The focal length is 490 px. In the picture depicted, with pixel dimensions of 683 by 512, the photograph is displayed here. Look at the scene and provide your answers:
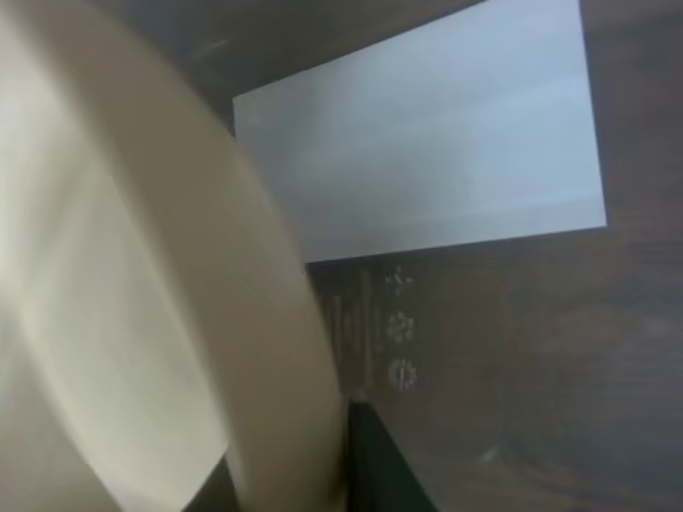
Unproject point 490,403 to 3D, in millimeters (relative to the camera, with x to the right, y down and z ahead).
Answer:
(45, 45, 152)

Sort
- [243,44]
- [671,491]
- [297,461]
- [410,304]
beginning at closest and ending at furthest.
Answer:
[297,461]
[671,491]
[410,304]
[243,44]

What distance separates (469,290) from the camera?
0.511ft

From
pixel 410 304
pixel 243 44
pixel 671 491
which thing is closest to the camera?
pixel 671 491

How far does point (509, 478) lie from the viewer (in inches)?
5.87

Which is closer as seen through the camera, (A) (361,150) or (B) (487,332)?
(B) (487,332)

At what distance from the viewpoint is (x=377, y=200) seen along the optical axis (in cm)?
17.1

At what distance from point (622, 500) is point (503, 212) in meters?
0.084

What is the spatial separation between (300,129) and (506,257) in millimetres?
89

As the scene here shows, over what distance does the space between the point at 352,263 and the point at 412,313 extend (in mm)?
28

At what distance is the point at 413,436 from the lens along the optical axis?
164 millimetres

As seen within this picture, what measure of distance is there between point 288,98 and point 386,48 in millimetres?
43

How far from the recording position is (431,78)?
16.2cm

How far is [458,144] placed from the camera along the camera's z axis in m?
0.158

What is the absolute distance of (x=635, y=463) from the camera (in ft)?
0.439

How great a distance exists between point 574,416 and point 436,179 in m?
0.080

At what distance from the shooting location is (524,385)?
0.147 meters

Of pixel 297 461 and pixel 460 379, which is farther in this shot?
pixel 460 379

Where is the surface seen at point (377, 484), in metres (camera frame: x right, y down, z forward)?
(0.005, 0.030, 0.064)

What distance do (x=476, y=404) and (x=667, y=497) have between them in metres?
0.050

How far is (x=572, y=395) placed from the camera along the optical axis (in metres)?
0.141

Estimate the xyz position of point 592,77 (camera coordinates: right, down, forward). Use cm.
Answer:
(6.9, -5.0, 14.0)
